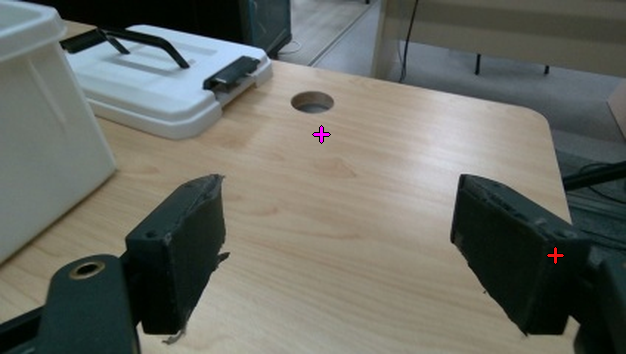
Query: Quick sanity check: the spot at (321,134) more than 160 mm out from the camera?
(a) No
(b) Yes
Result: b
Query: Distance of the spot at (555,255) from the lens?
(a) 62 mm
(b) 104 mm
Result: a
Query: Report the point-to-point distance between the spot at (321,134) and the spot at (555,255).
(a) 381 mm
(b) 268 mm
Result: b
